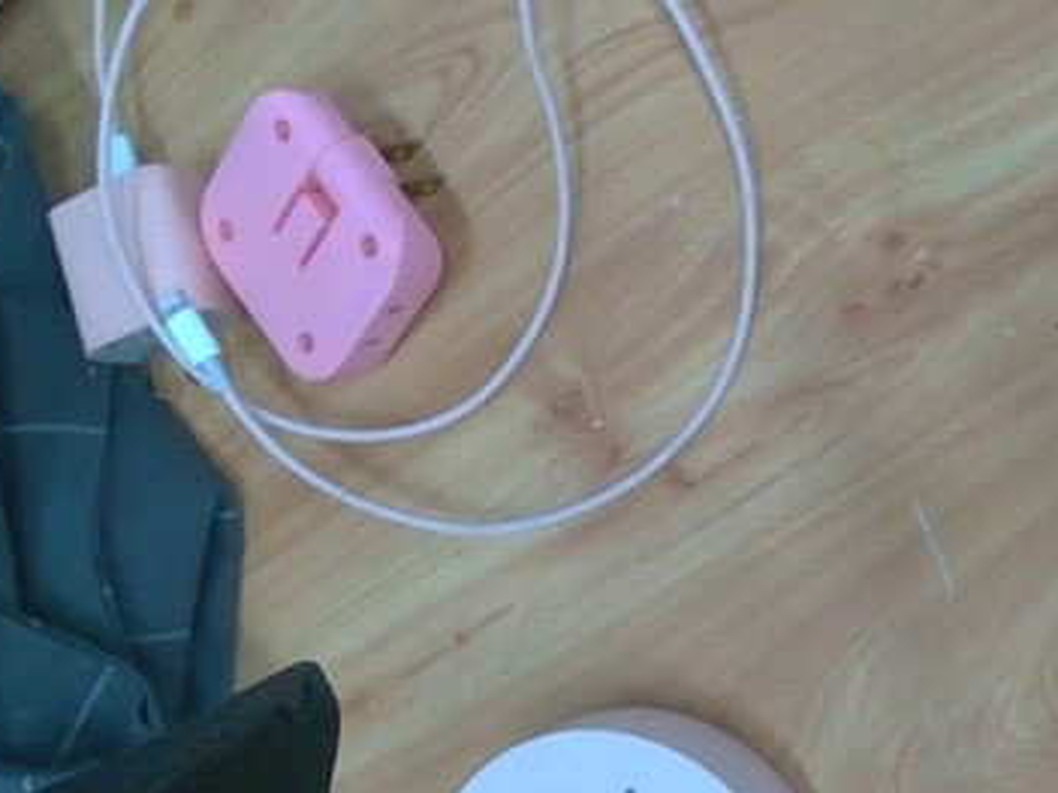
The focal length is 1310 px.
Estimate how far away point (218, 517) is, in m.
0.367
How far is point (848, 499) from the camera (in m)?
0.316
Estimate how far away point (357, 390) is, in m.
0.359
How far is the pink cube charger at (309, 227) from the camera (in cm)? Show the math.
Physical span ≈ 7.0 cm
Endpoints: (237, 129), (395, 343)
Apparent span = √((395 - 237)² + (343 - 129)²) = 266 px
Depth = focal length × physical span / apparent span = 1310 × 7.0 / 266 = 34.5 cm
